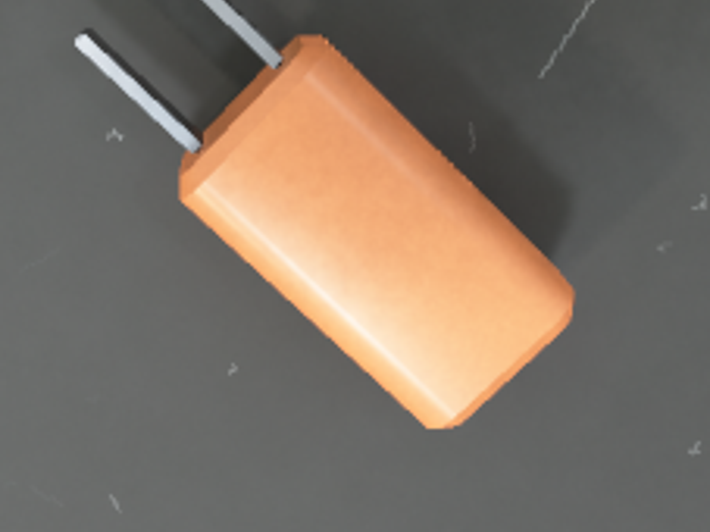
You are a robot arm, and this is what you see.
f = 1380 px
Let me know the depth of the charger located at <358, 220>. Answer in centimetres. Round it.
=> 15
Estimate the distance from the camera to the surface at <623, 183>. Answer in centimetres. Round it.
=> 17
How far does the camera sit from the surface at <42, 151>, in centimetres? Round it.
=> 16
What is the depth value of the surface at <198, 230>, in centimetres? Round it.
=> 16
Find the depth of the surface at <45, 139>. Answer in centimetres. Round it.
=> 16
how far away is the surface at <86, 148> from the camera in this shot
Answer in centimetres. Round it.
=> 16
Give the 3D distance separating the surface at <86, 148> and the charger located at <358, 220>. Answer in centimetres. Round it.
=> 4
